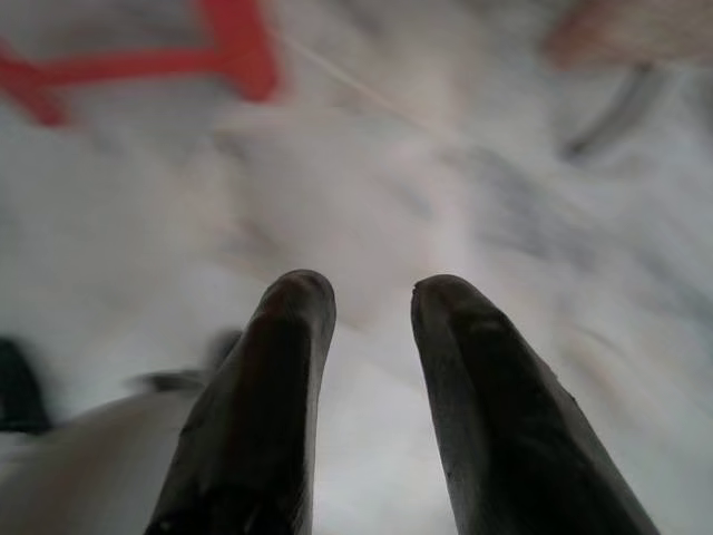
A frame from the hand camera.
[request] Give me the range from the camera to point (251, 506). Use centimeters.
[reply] Approx. 6.7 centimeters
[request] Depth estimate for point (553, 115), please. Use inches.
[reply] Approx. 28.9 inches
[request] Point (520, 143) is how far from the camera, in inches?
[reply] Approx. 28.4 inches
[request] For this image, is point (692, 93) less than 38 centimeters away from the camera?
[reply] No
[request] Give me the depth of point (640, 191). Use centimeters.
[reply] Approx. 76.3 centimeters
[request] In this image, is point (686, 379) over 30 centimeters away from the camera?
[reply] Yes
